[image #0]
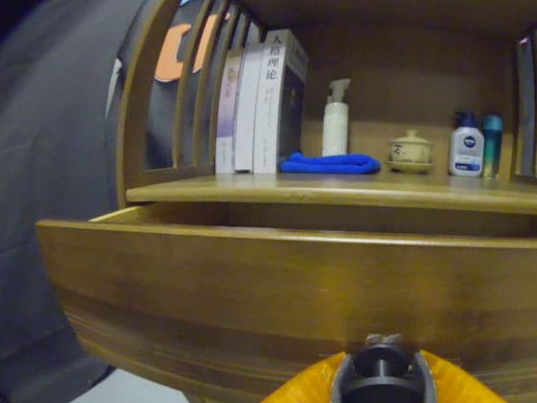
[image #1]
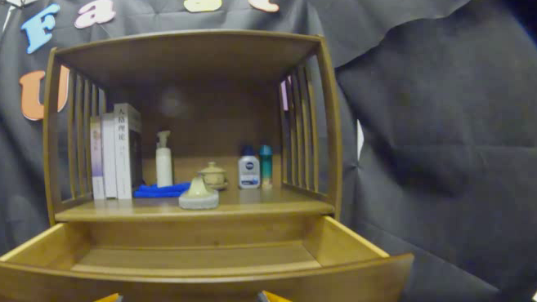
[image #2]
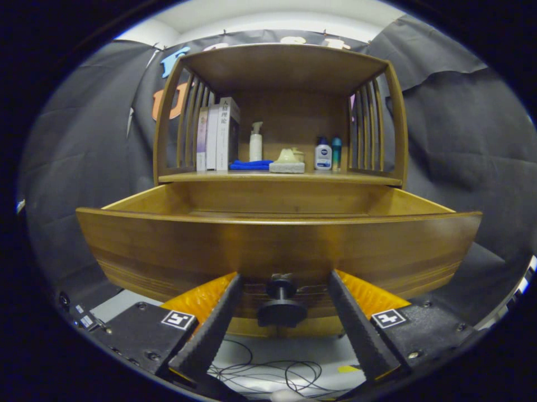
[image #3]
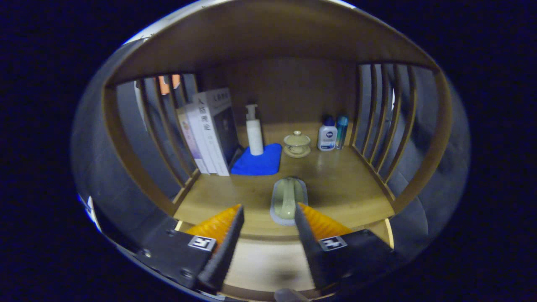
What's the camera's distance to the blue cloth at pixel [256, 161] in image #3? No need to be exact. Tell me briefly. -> About 16 inches from the camera.
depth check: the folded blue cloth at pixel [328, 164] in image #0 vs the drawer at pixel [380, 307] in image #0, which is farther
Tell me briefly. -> My answer is the folded blue cloth.
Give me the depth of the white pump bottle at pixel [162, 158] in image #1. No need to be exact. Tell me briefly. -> It's roughly 27 inches from the lens.
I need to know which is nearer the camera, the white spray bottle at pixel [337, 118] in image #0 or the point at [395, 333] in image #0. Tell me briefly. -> Should be the point at [395, 333] in image #0.
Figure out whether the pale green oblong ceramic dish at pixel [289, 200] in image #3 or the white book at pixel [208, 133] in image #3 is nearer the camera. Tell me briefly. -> The pale green oblong ceramic dish is nearer the lens.
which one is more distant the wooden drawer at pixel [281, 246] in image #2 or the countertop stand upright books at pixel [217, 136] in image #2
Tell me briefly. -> The more distant is the countertop stand upright books.
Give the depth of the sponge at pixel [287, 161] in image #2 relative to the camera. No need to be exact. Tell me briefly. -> Roughly 14 inches.
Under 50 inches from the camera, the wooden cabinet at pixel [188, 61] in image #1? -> Yes
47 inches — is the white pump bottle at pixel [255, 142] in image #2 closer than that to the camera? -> Yes
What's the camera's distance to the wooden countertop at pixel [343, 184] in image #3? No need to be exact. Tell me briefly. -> Maybe 12 inches.
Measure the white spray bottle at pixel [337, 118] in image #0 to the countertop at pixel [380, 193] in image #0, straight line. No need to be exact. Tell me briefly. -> Approximately 13 inches.
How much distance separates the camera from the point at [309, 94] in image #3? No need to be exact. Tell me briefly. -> About 15 inches.
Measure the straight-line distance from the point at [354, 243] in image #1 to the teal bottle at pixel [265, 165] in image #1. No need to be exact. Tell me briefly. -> 19 inches
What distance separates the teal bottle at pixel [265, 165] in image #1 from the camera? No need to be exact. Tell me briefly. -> Close to 31 inches.
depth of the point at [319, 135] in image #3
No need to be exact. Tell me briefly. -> 17 inches from the camera.
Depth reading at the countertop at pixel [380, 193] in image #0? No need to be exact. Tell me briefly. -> Close to 9 inches.
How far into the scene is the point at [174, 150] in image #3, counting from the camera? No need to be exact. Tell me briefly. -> Maybe 11 inches.
